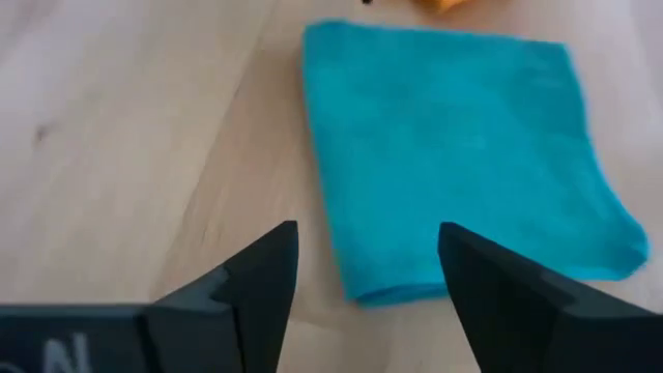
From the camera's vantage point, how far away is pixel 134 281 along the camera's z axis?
4.88 inches

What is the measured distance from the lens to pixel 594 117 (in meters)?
0.233

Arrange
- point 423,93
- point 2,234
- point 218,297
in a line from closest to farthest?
point 218,297, point 2,234, point 423,93

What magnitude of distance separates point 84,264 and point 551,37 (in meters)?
0.329

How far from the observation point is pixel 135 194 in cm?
13.6

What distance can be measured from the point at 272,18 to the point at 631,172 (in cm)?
24.8

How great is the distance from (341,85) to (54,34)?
136mm

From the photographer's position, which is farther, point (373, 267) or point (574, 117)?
point (574, 117)

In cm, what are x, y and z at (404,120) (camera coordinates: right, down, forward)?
(3.6, -3.3, 17.1)

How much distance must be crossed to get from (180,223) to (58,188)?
4.8cm

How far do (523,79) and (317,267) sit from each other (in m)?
0.161

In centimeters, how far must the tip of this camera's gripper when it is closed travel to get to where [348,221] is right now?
3.7

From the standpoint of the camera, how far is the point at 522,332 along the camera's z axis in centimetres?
6.3

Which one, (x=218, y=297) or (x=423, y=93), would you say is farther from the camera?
(x=423, y=93)

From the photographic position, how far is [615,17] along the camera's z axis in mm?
299

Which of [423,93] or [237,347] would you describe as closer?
[237,347]

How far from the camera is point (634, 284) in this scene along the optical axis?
0.596 feet

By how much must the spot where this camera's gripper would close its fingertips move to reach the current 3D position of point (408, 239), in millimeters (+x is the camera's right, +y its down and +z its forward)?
(22, 5, 38)

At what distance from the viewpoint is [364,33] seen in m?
0.184

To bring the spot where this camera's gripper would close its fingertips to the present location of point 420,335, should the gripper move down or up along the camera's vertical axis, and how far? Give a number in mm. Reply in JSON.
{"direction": "down", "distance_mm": 44}

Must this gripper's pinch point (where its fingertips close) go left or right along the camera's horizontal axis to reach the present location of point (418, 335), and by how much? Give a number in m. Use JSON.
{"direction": "right", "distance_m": 0.025}

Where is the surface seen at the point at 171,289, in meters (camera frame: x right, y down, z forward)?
(-0.061, 0.039, 0.126)

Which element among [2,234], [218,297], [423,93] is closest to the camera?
[218,297]

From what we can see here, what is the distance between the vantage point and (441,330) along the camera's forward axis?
0.476 ft

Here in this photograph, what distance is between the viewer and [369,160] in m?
0.159

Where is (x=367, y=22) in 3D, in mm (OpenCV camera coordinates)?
(21, -105, 214)
